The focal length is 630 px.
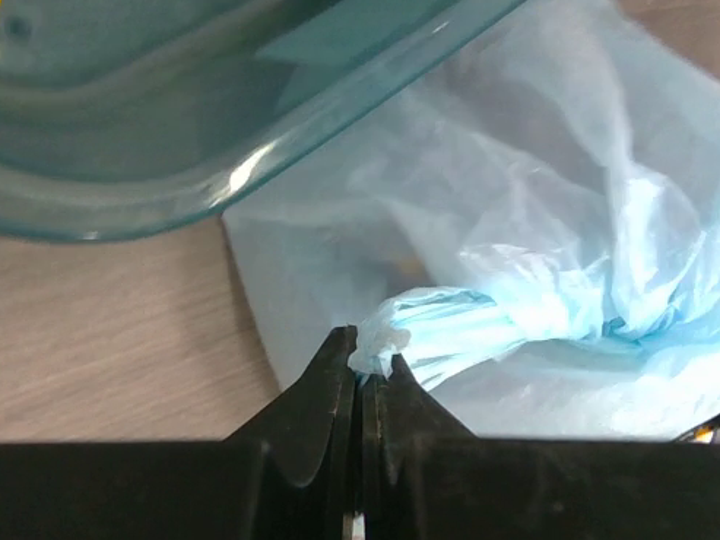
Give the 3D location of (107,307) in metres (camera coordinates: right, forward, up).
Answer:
(-0.095, 0.239, -0.014)

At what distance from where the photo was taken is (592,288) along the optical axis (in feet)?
0.598

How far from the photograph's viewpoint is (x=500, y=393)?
0.178 meters

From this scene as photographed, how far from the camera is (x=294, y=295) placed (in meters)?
0.240

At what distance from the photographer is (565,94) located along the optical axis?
0.209 meters

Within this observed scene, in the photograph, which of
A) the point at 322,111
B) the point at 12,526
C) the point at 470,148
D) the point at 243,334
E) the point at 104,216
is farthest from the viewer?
the point at 243,334

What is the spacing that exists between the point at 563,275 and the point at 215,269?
0.474 ft

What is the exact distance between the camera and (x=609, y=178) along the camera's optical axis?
19.0 cm

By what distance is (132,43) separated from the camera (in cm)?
22.4

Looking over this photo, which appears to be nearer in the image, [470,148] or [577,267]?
[577,267]

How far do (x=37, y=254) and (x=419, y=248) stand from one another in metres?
0.135

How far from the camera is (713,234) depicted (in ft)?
0.637

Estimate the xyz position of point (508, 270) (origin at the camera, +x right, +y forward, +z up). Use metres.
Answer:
(0.041, 0.174, 0.000)

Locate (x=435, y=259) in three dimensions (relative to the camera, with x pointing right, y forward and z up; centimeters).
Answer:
(2.2, 18.0, 0.3)

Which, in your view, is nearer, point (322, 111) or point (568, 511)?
point (568, 511)

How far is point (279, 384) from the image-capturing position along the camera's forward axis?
28.8cm

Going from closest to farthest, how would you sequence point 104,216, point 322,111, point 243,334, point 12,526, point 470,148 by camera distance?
1. point 12,526
2. point 104,216
3. point 322,111
4. point 470,148
5. point 243,334

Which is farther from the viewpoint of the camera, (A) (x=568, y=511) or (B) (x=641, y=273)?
(B) (x=641, y=273)

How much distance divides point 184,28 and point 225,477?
23.2 centimetres

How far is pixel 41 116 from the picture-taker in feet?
0.684

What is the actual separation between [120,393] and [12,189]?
0.432 feet

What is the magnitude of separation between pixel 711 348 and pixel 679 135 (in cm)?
7.2

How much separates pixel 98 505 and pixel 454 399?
151mm
